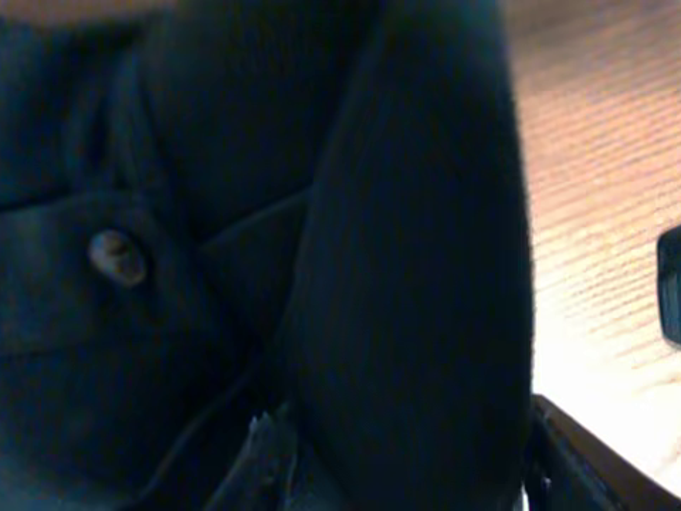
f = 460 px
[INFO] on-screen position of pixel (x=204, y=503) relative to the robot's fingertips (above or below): below
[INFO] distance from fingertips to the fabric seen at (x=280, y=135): 10 centimetres
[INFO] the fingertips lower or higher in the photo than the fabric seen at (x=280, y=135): lower
